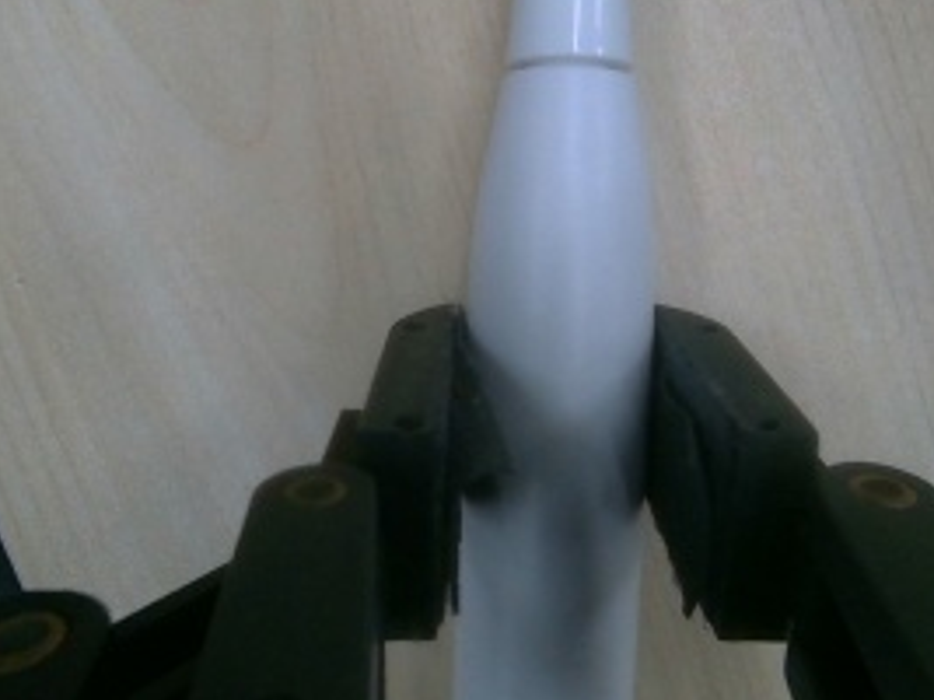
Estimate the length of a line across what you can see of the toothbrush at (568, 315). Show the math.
Real size ~ 2.1 cm
Edges: (469, 313), (651, 318)
Apparent size = sqrt((651 - 469)**2 + (318 - 313)**2) = 182 px
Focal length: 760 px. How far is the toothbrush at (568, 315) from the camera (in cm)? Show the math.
Depth = focal length * real size / apparent size = 760 * 2.1 / 182 = 8.8 cm
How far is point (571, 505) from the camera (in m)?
0.086
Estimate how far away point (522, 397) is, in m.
0.085
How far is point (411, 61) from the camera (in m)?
0.109
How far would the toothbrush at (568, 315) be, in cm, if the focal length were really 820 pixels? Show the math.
Depth = focal length * real size / apparent size = 820 * 2.1 / 182 = 9.5 cm
